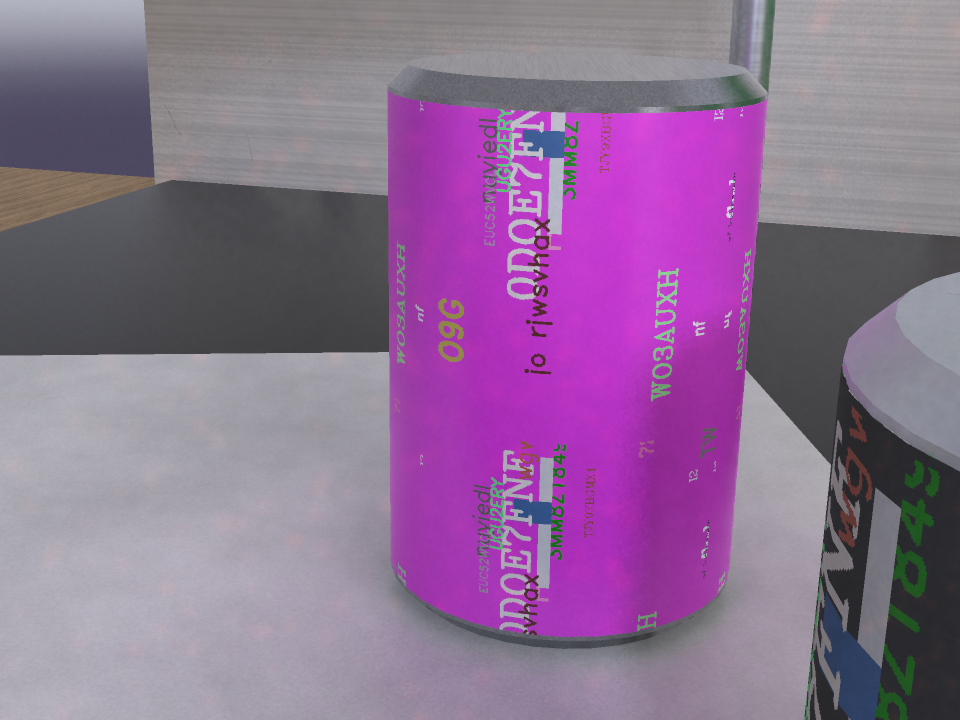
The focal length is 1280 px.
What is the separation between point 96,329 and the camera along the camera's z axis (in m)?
0.493

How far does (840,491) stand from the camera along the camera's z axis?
0.364ft

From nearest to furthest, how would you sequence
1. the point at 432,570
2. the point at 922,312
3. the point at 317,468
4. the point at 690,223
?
the point at 922,312 → the point at 690,223 → the point at 432,570 → the point at 317,468

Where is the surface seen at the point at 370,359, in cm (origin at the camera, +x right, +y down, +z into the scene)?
(-3.7, 0.0, 43.0)

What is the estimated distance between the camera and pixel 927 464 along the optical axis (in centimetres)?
9.5

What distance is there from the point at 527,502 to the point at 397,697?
0.043 meters

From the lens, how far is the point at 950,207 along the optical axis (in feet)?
2.237

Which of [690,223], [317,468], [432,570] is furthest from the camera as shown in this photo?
[317,468]

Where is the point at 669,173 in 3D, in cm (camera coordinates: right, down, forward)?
(3.3, -3.2, 22.3)

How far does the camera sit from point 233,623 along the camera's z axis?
26.0 centimetres

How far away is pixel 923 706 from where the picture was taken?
0.322 feet

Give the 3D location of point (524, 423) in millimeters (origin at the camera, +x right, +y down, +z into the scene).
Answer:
(8, 12, 235)

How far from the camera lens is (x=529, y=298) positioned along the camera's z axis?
0.749ft

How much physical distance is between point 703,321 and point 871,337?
12.3cm

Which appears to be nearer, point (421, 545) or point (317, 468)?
point (421, 545)

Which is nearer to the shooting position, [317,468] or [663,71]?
[663,71]

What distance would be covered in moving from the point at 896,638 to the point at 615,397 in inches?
5.26

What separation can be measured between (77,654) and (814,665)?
6.71 inches

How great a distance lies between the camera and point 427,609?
267 mm

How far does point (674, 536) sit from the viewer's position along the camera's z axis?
24.7 centimetres

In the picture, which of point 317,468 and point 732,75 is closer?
point 732,75

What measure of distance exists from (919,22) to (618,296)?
50.5 centimetres

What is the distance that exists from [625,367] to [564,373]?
11 mm
